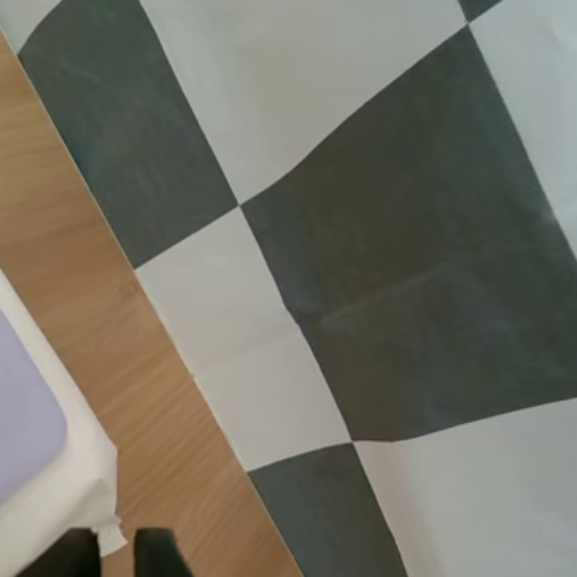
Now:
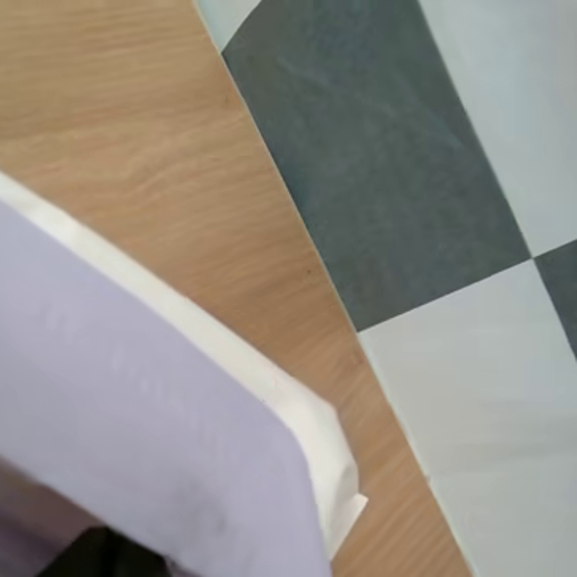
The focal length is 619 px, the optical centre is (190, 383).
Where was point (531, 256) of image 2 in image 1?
[238, 204]
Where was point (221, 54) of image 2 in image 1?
[17, 56]
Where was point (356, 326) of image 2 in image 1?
[133, 264]
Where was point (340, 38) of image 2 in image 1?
[103, 50]
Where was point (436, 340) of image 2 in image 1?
[187, 270]
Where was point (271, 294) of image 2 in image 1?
[64, 237]
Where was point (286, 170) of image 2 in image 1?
[73, 147]
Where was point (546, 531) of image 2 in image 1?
[269, 400]
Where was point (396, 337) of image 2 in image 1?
[161, 271]
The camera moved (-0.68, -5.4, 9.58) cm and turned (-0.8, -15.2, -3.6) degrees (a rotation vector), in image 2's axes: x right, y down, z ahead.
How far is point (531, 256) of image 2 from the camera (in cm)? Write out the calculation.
Same point in image 1: (238, 204)
Lens distortion: small
With the camera's turn undone = (238, 204) rotated by (0.8, 15.2, 3.6) degrees = (424, 192)
Shift in x = 424 - 531 = -107 px
Pixels from centre = 424 - 190 = 234 px
Depth = (focal length * move right - pixels from centre * move ahead) / shift = (619 * (-0.68) - 234 * 9.58) / (-107) = (-420.92 - 2241.72) / (-107) = -2662.64 / (-107) = 24.9 cm
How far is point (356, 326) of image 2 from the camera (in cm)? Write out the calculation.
Same point in image 1: (133, 264)
Lens distortion: small
With the camera's turn undone = (133, 264) rotated by (0.8, 15.2, 3.6) degrees = (306, 255)
Shift in y = 255 - 326 = -71 px
Pixels from centre = 255 - 383 = -128 px
Depth = (focal length * move down - pixels from centre * move ahead) / shift = (619 * (-5.4) - (-128) * 9.58) / (-71) = (-3342.6 - (-1226.24)) / (-71) = -2116.36 / (-71) = 29.8 cm
